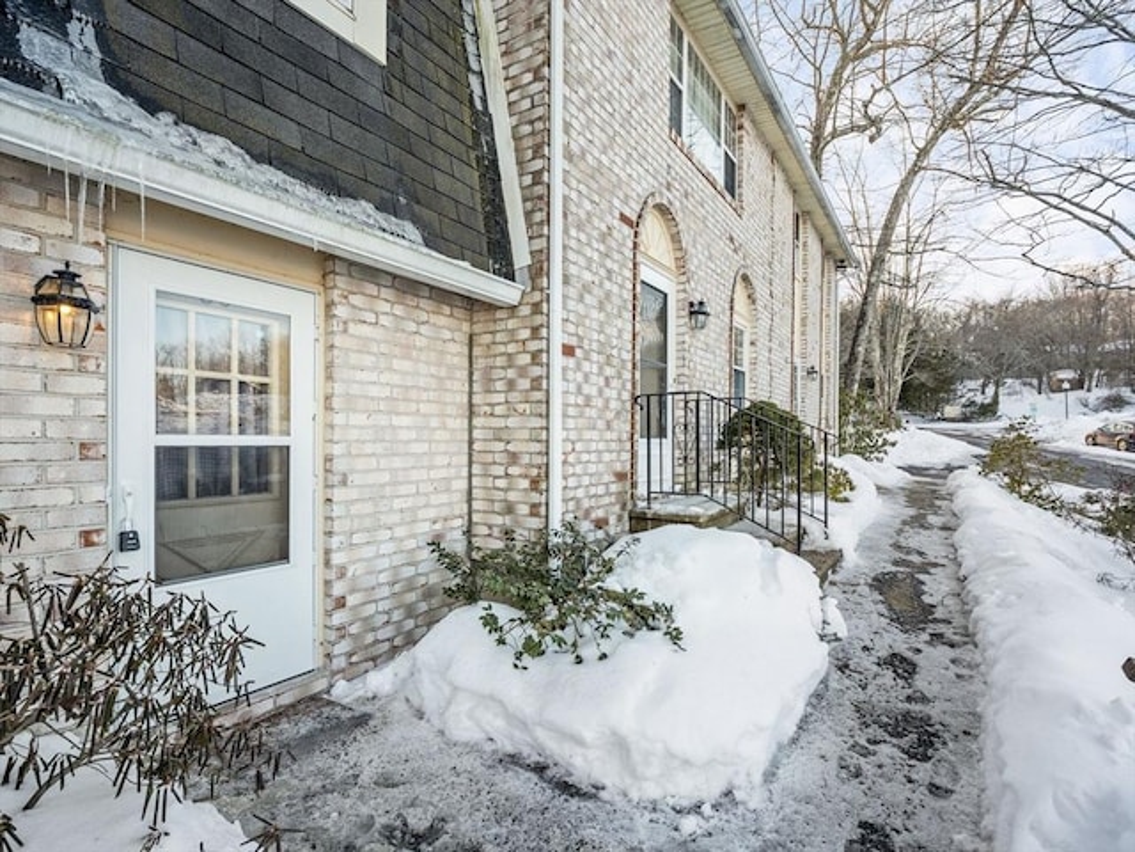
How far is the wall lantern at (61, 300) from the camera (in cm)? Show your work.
Edge pixels: (41, 276), (84, 347)
Real span ≈ 31.1 cm
Apparent span = sqrt((84 - 41)^2 + (347 - 276)^2) = 83 px
Focal length ≈ 600 px
Depth = focal length * real span / apparent span = 600 * 31.1 / 83 = 224.8 cm
